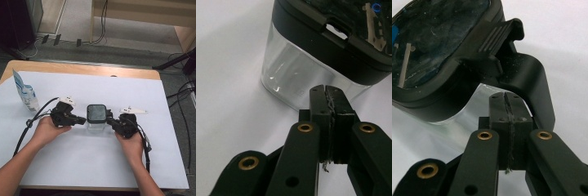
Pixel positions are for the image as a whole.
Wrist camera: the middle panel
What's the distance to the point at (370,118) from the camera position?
16.6 cm.
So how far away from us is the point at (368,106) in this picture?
17.3 cm.
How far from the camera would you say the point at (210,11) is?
17.5 cm.
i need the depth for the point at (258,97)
14.7 cm.
